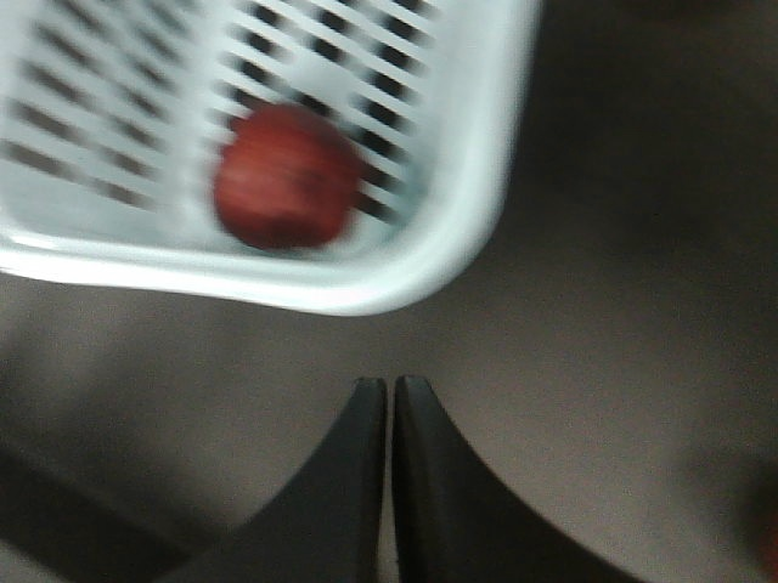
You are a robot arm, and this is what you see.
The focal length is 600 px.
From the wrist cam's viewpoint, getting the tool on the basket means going up.
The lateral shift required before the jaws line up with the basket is 4.7 inches to the left.
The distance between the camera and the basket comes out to 11.0 inches.
